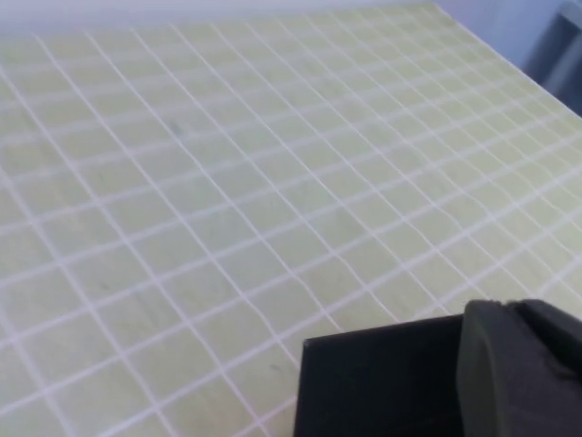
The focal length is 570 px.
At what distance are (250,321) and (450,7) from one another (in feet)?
2.657

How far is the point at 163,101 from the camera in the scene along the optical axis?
572 millimetres

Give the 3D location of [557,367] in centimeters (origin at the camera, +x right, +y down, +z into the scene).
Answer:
(3.9, 2.2, 8.4)

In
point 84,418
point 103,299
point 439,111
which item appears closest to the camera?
point 84,418

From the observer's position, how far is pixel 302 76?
68.8 cm

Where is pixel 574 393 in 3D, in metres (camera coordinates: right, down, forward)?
(0.038, 0.023, 0.077)

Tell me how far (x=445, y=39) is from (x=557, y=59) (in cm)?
55.9

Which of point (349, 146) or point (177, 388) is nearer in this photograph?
point (177, 388)

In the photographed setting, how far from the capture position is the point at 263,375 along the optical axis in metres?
0.379

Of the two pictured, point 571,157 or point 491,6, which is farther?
point 491,6

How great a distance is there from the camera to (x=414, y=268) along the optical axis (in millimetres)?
501

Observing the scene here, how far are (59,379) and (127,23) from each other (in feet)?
1.468

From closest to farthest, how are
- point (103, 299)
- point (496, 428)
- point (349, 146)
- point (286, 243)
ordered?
point (496, 428) < point (103, 299) < point (286, 243) < point (349, 146)

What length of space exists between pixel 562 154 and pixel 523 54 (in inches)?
23.07

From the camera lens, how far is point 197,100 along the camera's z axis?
1.936 ft

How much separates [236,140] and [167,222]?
138 mm

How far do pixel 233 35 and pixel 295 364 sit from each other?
1.516ft

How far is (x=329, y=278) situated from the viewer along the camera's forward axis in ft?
1.517

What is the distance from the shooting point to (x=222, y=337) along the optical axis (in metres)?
0.393

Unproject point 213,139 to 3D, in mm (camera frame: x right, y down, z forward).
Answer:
(-75, -77, 552)

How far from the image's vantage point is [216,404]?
1.170 ft

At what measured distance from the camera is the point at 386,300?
46.2 cm

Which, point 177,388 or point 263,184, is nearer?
point 177,388
